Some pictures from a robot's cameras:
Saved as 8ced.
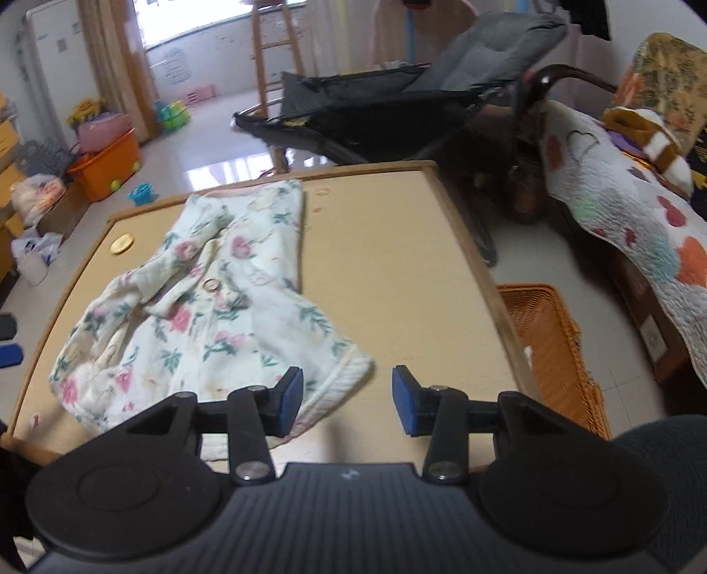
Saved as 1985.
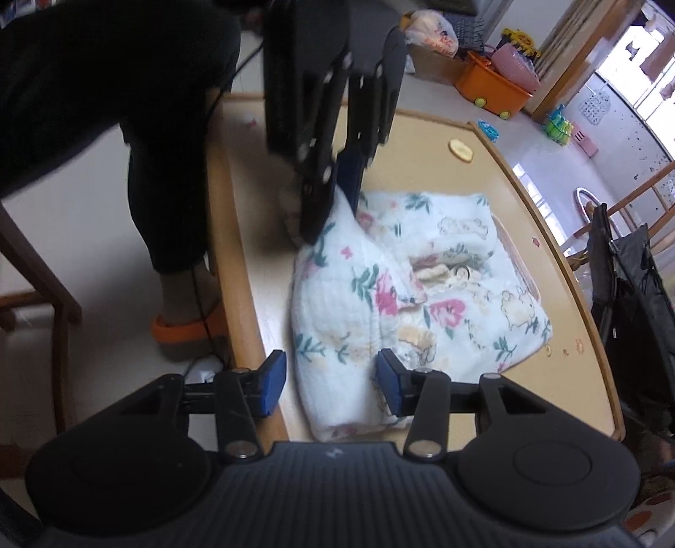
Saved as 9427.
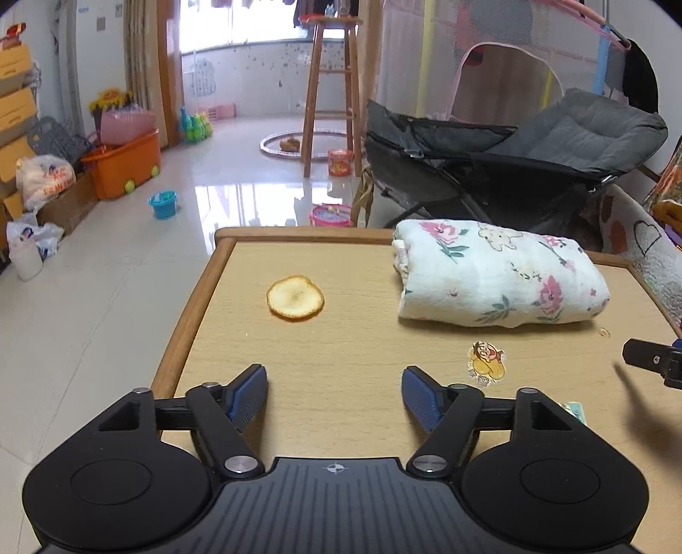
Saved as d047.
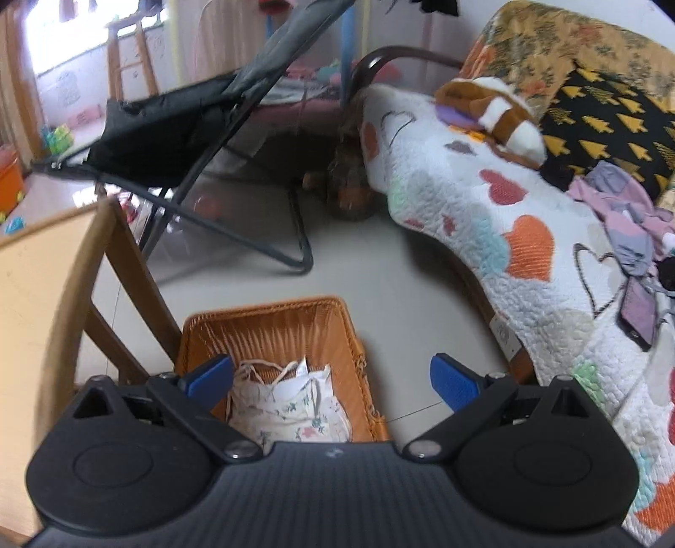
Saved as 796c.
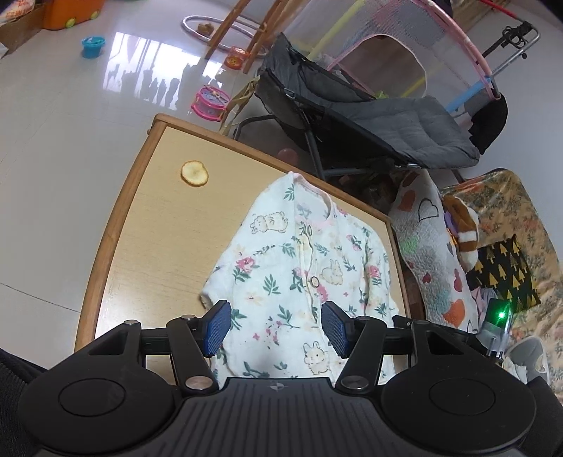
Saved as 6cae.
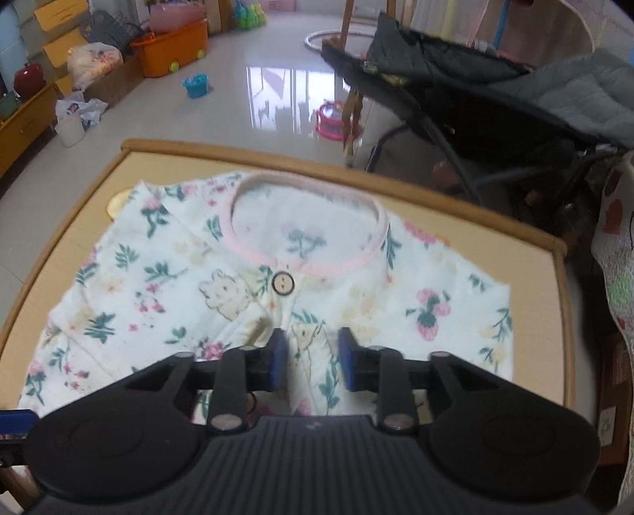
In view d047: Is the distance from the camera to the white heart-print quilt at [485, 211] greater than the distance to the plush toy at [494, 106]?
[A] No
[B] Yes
A
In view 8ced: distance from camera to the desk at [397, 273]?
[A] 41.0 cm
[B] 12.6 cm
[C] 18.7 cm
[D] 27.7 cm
D
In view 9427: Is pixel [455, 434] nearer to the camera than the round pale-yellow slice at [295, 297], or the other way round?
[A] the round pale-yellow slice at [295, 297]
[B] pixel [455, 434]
B
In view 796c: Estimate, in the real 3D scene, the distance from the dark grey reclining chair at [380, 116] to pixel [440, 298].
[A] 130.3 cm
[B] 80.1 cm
B
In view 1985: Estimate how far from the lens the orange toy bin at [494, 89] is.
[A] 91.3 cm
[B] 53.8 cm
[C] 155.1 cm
C
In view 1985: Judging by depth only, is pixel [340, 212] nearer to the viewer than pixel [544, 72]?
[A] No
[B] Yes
B
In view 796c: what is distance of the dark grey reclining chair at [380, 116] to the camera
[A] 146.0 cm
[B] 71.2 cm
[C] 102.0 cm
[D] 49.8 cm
C
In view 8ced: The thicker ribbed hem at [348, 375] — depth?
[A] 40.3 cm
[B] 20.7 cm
B
